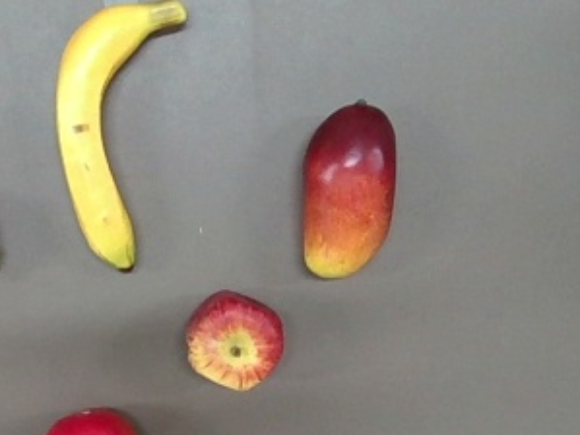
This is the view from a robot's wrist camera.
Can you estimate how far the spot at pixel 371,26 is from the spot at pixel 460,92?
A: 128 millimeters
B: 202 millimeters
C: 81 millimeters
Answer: C
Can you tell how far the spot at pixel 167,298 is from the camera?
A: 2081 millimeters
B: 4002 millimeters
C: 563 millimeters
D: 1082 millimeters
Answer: C
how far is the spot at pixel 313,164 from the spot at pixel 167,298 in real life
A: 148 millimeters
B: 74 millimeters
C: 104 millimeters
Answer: A
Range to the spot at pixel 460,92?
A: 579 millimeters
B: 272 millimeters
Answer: A
